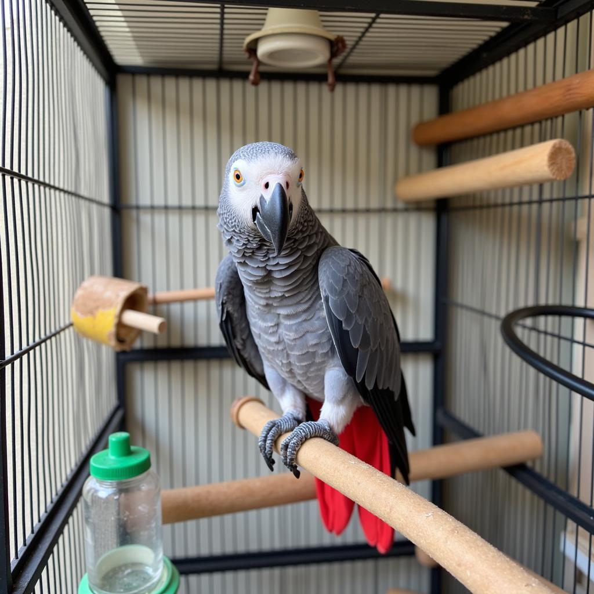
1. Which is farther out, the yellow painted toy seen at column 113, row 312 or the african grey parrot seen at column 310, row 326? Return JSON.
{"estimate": "yellow painted toy"}
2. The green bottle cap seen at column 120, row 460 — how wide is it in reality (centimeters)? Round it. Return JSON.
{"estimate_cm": 4}
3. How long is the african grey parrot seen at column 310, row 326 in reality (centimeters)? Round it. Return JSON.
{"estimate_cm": 30}
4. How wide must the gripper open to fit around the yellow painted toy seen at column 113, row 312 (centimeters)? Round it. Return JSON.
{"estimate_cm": 6}
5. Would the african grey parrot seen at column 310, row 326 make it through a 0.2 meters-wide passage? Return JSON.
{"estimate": true}
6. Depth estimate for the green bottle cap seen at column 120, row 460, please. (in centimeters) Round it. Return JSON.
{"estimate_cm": 55}
